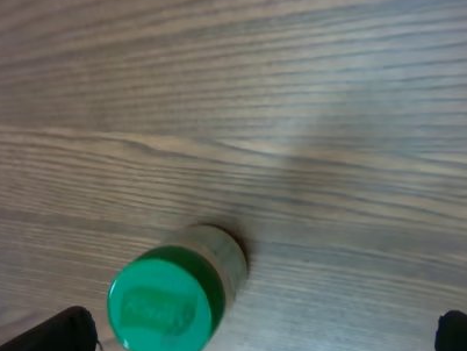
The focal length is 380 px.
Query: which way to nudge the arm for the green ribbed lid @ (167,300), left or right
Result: left
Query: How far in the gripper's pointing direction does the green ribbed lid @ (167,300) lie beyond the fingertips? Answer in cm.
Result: 9.4 centimeters
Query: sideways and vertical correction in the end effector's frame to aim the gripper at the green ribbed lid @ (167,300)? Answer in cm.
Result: left: 5.7 centimeters and down: 7.3 centimeters
